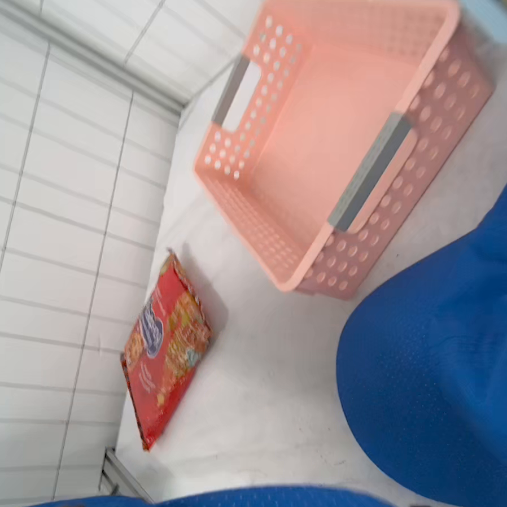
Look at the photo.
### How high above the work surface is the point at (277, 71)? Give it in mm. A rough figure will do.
39

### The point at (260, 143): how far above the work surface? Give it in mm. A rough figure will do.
17

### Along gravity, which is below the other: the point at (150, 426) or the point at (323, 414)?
point at (323, 414)

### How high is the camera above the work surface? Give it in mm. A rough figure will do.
286

